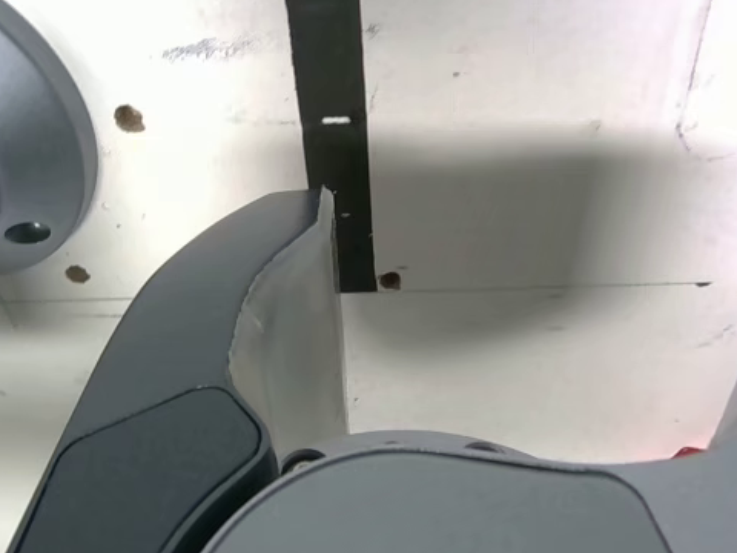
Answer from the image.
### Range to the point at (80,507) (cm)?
Its depth is about 6.4 centimetres.

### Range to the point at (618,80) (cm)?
Its depth is about 17.2 centimetres.

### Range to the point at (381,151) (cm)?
Its depth is about 18.5 centimetres.

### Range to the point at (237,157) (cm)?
Its depth is about 18.5 centimetres.

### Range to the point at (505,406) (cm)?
Its depth is about 26.4 centimetres.

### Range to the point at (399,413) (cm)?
Its depth is about 26.7 centimetres.

